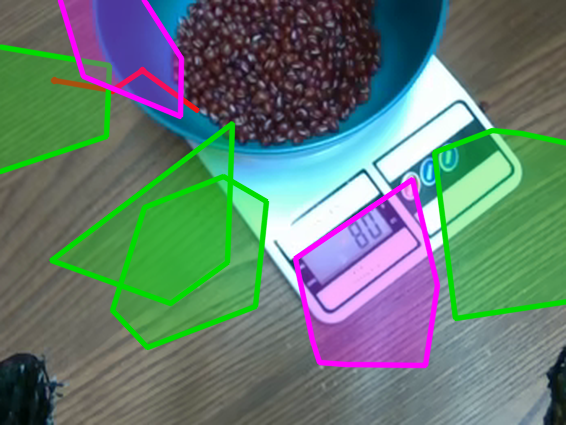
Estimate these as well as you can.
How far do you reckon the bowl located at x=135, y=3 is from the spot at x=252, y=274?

~0.165m

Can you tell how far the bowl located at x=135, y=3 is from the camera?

~0.277m

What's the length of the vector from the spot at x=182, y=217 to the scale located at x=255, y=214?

~0.053m

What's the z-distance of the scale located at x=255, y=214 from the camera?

~0.308m

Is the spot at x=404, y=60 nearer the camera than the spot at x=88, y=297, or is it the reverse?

the spot at x=404, y=60

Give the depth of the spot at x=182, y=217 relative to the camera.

~0.333m

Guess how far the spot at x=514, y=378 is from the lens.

~0.301m

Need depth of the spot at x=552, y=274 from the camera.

~0.310m

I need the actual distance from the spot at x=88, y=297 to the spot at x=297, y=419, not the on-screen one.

~0.146m

